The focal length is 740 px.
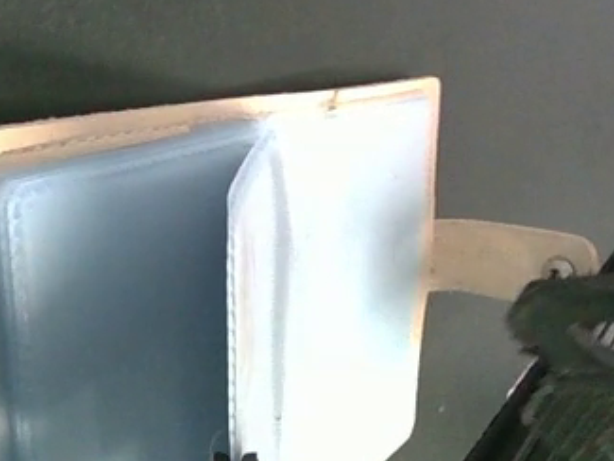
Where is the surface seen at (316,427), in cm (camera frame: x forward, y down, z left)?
(16.6, 4.4, -0.2)

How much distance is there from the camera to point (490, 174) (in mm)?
261

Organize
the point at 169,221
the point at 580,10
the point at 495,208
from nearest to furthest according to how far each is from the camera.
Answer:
the point at 169,221, the point at 495,208, the point at 580,10

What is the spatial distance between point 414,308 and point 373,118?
6.2cm

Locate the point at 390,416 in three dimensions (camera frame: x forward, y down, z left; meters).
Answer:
(0.205, 0.051, -0.022)

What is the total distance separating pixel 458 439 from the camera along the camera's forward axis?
0.925 feet

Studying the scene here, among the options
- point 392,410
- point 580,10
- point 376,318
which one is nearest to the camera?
point 376,318

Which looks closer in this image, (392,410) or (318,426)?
(318,426)

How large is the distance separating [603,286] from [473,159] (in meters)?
0.07

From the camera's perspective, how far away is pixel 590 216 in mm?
434

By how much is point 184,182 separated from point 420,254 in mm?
103

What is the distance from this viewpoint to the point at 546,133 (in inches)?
12.65

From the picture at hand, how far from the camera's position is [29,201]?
8.8 centimetres

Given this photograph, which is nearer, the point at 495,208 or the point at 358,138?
the point at 358,138

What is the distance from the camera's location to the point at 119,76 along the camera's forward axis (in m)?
0.10

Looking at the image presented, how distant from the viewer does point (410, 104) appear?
184 mm

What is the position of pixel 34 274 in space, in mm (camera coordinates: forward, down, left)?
(91, 6, 34)

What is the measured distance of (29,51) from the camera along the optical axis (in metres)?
0.09

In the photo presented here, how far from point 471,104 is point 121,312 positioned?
0.16m

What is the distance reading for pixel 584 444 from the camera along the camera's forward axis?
164 millimetres

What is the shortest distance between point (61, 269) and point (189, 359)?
1.35 inches

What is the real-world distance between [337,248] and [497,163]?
12.5 cm

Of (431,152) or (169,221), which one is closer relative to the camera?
(169,221)
